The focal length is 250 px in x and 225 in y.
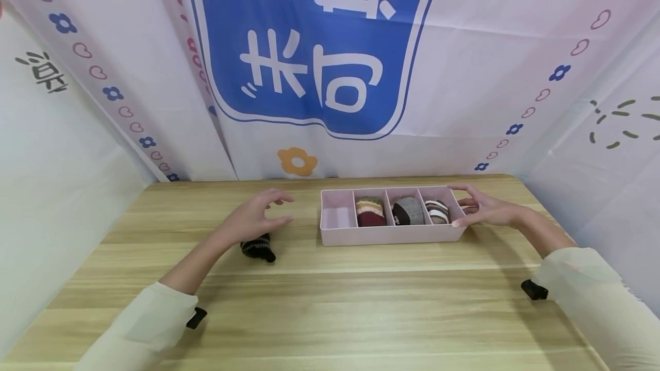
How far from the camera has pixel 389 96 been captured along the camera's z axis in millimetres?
484

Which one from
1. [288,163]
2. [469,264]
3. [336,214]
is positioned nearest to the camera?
[469,264]

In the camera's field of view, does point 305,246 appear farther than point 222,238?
Yes

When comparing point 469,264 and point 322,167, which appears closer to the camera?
point 469,264

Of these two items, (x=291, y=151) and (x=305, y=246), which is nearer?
(x=305, y=246)

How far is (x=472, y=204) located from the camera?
54.5 centimetres

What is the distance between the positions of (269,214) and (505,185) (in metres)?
0.587

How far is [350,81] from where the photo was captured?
17.72 inches

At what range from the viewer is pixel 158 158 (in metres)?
0.663

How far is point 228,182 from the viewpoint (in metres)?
0.670

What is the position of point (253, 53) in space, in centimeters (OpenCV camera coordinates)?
(-15.4, -27.0, 45.6)

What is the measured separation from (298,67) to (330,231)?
0.346 meters

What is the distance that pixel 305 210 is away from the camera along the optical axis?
1.923 ft

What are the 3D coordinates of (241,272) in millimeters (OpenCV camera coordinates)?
(-182, 181, 467)

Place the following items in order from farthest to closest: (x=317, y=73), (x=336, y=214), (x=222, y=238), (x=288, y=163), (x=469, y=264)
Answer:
1. (x=288, y=163)
2. (x=336, y=214)
3. (x=469, y=264)
4. (x=317, y=73)
5. (x=222, y=238)

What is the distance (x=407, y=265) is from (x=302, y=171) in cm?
35.9

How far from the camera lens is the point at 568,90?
492mm

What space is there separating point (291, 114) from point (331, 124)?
8.8cm

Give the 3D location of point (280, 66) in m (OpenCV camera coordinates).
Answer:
(-0.106, -0.245, 0.459)

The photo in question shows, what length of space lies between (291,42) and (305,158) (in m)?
0.282

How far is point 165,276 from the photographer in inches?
13.04

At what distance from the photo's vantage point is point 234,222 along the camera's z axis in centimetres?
37.8

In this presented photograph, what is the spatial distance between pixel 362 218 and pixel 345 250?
0.081 meters
